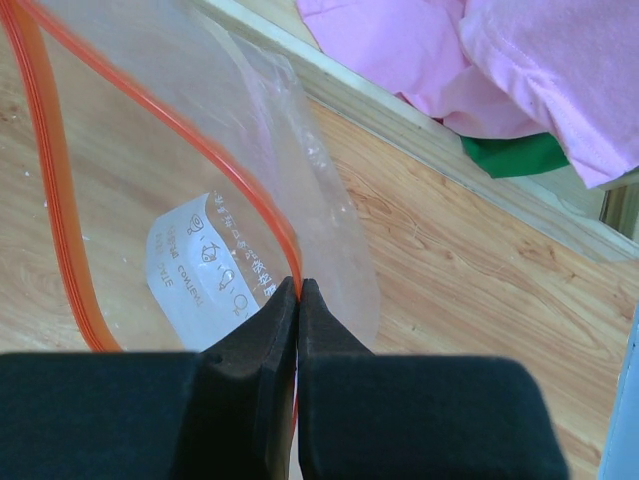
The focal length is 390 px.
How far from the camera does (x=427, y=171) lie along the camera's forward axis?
429mm

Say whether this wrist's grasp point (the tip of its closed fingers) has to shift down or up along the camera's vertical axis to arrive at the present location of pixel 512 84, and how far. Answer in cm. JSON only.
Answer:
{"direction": "up", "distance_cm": 10.4}

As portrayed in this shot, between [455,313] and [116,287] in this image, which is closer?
[116,287]

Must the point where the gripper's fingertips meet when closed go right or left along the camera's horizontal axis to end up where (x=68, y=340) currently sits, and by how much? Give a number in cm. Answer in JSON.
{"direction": "left", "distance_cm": 19.5}

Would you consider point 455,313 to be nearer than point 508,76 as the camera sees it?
No

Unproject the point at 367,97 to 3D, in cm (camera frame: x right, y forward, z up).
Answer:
(4.8, 36.6, 13.2)

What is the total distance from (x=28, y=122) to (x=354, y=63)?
0.314 m

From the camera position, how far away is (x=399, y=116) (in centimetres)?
37.3

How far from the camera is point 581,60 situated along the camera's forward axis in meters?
0.185

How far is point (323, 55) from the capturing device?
1.171 ft

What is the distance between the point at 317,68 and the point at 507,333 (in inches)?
13.44

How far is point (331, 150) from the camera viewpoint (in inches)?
15.83

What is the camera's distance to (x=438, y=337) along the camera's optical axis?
1.315ft

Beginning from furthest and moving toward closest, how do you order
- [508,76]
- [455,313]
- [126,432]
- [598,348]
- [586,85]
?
[598,348] > [455,313] > [508,76] > [586,85] > [126,432]

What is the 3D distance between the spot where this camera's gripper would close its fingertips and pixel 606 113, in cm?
17.4

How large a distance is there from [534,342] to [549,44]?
0.346 meters

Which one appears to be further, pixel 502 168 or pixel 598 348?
pixel 598 348

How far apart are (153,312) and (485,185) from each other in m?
0.356

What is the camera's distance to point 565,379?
0.435 metres

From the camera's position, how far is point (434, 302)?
0.406 m

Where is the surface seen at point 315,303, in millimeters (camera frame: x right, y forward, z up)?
(0, 114, -19)

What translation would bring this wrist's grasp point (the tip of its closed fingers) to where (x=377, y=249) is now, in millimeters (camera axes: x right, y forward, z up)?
(69, 249, 7)

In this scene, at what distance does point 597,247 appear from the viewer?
439 mm

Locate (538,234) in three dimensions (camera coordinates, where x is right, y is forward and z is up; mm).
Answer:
(263, 457, 3)

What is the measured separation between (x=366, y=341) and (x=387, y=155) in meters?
0.196

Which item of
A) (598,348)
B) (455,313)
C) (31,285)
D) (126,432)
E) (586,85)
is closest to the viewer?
(126,432)

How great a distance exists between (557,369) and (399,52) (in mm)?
398
